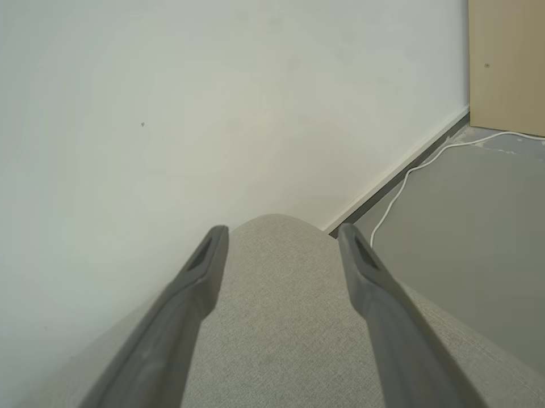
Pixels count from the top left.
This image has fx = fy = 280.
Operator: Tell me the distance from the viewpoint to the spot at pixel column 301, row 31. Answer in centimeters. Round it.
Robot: 56 cm
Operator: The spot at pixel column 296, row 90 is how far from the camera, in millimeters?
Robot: 599 mm
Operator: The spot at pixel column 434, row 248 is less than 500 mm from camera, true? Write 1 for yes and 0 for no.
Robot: 0
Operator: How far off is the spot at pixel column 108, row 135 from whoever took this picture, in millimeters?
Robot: 479 mm
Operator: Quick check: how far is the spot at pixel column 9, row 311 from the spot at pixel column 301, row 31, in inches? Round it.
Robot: 29 in
